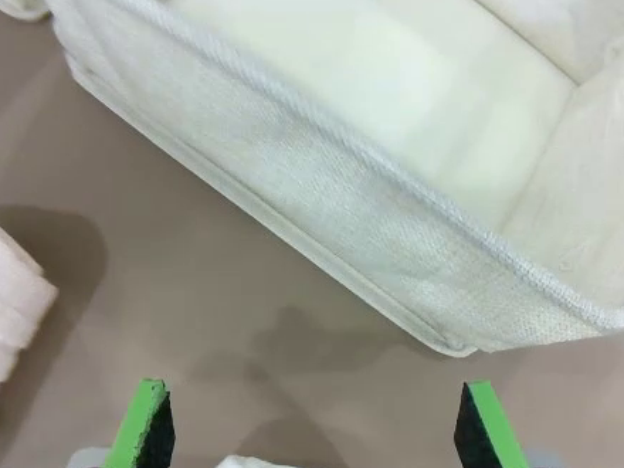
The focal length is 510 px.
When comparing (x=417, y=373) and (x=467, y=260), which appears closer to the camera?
(x=467, y=260)

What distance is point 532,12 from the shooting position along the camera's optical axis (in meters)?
0.284

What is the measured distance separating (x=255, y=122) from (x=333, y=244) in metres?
0.082

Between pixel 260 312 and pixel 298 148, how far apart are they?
0.114 m

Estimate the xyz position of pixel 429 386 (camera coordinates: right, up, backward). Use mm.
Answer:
(61, -80, -257)

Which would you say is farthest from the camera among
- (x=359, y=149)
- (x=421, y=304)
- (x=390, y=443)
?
(x=390, y=443)

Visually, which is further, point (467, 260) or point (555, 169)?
point (555, 169)

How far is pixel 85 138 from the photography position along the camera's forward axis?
0.828ft

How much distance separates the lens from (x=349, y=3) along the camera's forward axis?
0.286 meters

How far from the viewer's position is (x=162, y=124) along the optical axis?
0.237 metres

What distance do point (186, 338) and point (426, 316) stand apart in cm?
11.7

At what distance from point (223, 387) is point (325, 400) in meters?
0.051

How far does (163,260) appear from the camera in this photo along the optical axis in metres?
0.249

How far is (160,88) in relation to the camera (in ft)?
0.624

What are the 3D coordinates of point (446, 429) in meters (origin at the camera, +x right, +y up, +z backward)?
(0.071, -0.104, -0.255)

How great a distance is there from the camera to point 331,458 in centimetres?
24.6

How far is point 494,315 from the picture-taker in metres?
0.177

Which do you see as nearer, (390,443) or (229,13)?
(390,443)

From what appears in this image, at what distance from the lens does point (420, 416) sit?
10.02 inches

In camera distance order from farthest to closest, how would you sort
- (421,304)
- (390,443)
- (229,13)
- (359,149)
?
1. (229,13)
2. (390,443)
3. (421,304)
4. (359,149)

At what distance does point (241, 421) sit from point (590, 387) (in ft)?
0.670

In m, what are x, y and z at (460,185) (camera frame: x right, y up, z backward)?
(0.082, 0.027, -0.276)

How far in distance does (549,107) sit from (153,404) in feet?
0.932
